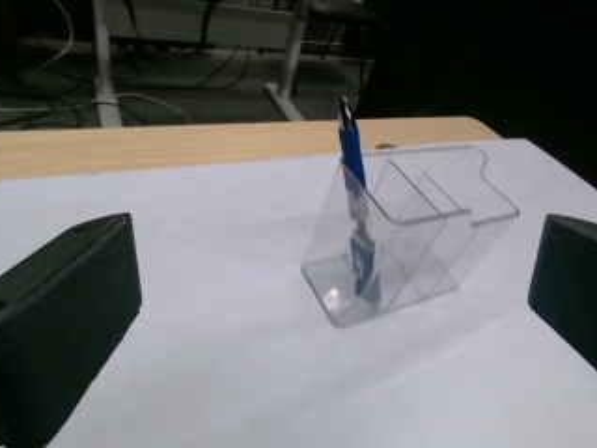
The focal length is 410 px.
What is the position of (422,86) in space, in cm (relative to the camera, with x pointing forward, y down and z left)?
(142.3, -48.7, -44.1)

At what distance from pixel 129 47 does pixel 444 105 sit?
1.435m

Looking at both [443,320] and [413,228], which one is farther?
[443,320]

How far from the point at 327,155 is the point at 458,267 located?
0.650ft

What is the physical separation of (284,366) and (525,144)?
52.7 cm

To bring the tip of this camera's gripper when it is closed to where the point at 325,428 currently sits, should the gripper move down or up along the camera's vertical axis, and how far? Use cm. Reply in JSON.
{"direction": "down", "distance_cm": 11.3}

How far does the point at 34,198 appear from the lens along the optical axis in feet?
0.979

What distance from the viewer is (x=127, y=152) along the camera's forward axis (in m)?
0.392

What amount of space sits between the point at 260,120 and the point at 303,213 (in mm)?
1458

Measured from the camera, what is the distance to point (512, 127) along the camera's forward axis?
4.328 feet

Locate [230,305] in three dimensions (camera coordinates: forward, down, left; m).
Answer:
(0.272, 0.054, 0.045)

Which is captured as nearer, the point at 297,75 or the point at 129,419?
the point at 129,419

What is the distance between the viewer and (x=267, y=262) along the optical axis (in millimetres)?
307

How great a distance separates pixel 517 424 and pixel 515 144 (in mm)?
446

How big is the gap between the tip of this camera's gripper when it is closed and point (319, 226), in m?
0.165

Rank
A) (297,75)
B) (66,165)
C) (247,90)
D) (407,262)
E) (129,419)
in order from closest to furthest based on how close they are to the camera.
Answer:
(129,419) → (407,262) → (66,165) → (247,90) → (297,75)

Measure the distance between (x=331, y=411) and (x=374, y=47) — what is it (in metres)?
2.521

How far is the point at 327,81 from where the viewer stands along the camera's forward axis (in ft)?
7.145

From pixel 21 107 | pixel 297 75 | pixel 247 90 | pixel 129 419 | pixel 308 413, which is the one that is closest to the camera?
pixel 129 419

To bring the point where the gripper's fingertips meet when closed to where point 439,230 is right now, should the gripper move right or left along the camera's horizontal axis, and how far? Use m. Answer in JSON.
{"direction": "right", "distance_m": 0.071}

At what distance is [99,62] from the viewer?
56.81 inches

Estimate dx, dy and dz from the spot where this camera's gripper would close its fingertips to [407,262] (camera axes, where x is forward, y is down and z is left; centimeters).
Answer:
(14.2, 2.2, -5.6)

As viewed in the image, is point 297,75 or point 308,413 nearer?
point 308,413

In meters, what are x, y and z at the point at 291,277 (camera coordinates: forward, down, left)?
(0.301, 0.039, 0.005)

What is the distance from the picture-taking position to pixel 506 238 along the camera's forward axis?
15.97 inches

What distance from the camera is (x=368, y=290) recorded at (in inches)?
10.50

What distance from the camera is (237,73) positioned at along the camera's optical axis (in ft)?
6.573
